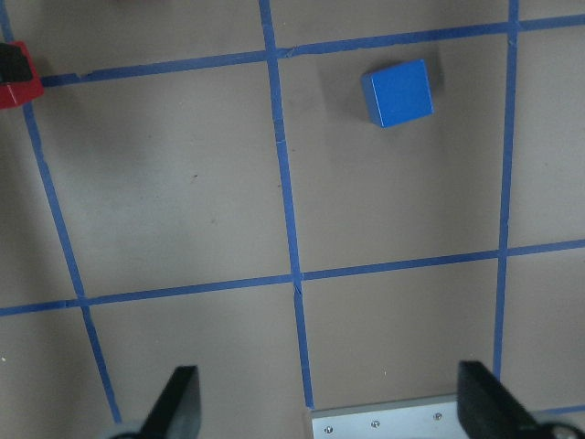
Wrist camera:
<question>Project the fingertip-to-block near [397, 91] vector onto the approach axis: how long is it (inches)? A rough figure will do.</question>
<answer>About 9 inches</answer>
<question>Is the block near [397, 91] rightward of where the gripper currently is? Reply YES or NO.</question>
<answer>YES</answer>
<question>I want to point straight at the block near [397, 91]. In my camera view, up or down?</question>
<answer>Up</answer>
